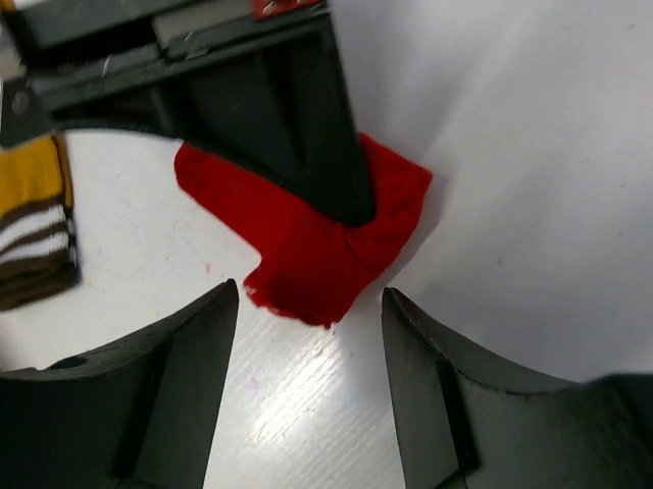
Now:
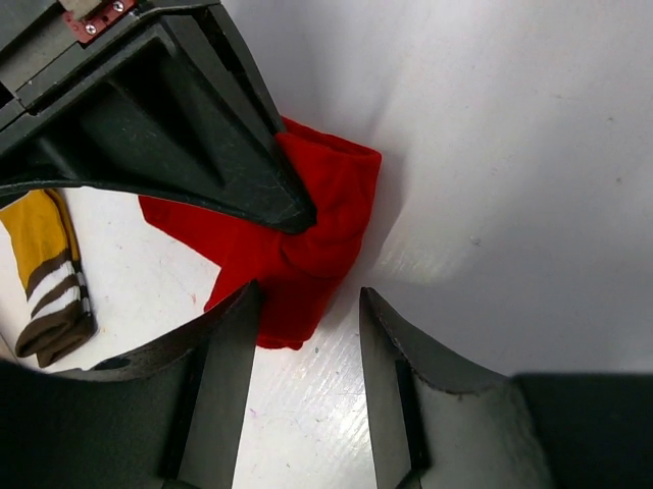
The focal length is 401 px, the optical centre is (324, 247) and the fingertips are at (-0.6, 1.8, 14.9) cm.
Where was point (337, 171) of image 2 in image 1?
[406, 180]
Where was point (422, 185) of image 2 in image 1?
[461, 206]
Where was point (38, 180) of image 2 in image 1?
[135, 124]
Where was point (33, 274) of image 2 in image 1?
[11, 211]
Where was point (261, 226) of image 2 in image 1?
[320, 213]
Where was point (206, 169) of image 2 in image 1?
[296, 152]
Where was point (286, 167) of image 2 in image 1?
[366, 166]
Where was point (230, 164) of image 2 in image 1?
[318, 152]
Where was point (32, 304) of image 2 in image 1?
[3, 242]
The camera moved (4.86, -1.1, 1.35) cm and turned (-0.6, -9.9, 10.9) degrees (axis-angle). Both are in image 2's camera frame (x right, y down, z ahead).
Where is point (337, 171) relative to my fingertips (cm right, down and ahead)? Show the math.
Match in image 1: (406, 180)
Lens distortion: small
Corrected for the turn = (406, 180) rotated by (0.6, 9.9, -10.9) degrees = (466, 150)
Shift in x = 466 - 337 = 129 px
Pixels from centre = 466 - 324 = 142 px
Depth = (focal length * move right - pixels from centre * move ahead) / shift = (401 * 4.86 - 142 * 1.35) / 129 = (1948.86 - 191.7) / 129 = 1757.16 / 129 = 13.6 cm
Right of the camera = (x - centre x) * depth / focal length = (337 - 324) * 13.6 / 401 = 0.4 cm
Down from the camera = (y - centre y) * depth / focal length = (171 - 247) * 13.6 / 401 = -2.6 cm
Offset = (right, down, depth) - fingertips = (0.4, -2.6, 13.6) - (-0.6, 1.8, 14.9) = (1.0, -4.4, -1.3) cm
Is that point where the fingertips would close? no
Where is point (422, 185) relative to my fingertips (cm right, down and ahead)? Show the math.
Match in image 1: (461, 206)
Lens distortion: small
Corrected for the turn = (461, 206) rotated by (0.6, 9.9, -10.9) degrees = (532, 164)
Shift in x = 532 - 422 = 110 px
Pixels from centre = 532 - 324 = 208 px
Depth = (focal length * move right - pixels from centre * move ahead) / shift = (401 * 4.86 - 208 * 1.35) / 110 = (1948.86 - 280.8) / 110 = 1668.06 / 110 = 15.2 cm
Right of the camera = (x - centre x) * depth / focal length = (422 - 324) * 15.2 / 401 = 3.7 cm
Down from the camera = (y - centre y) * depth / focal length = (185 - 247) * 15.2 / 401 = -2.4 cm
Offset = (right, down, depth) - fingertips = (3.7, -2.4, 15.2) - (-0.6, 1.8, 14.9) = (4.3, -4.2, 0.3) cm
Is that point where the fingertips would close? no
